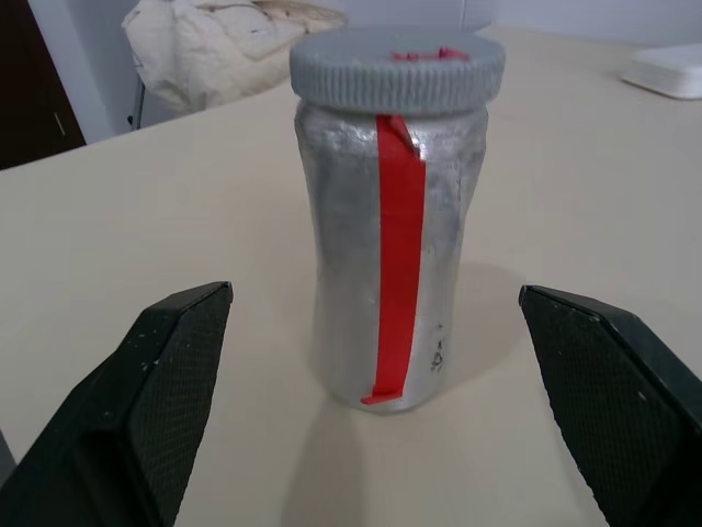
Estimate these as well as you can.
Of the surface at [333, 101] and the surface at [301, 17], the one nearer the lens is the surface at [333, 101].
Of the surface at [399, 439] and the surface at [578, 446], the one nearer the lens is the surface at [578, 446].
The surface at [657, 402] sits 6 centimetres from the camera.
Relative to the camera, the surface at [650, 383] sits at a depth of 6 centimetres.
The camera's distance to the surface at [177, 499] comes out to 7 centimetres.
The real-world distance between the surface at [650, 383] and the surface at [578, 446] is approximately 2 centimetres.
